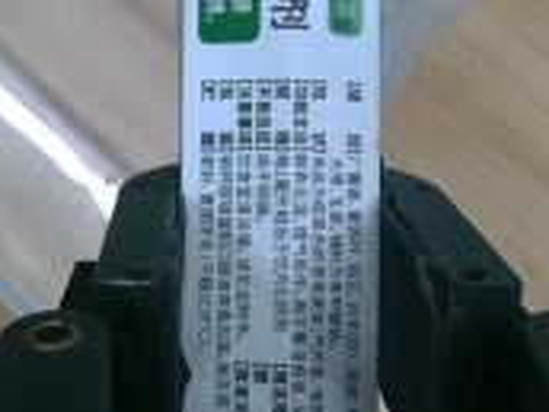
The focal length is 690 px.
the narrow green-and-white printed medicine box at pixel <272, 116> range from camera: 0.10 m
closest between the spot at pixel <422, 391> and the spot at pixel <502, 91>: the spot at pixel <422, 391>
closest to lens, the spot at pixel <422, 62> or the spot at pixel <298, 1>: the spot at pixel <298, 1>
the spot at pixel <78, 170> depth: 0.34 m
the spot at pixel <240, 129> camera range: 0.10 m
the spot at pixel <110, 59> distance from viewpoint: 0.36 m
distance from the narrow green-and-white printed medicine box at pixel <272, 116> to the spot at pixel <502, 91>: 0.33 m
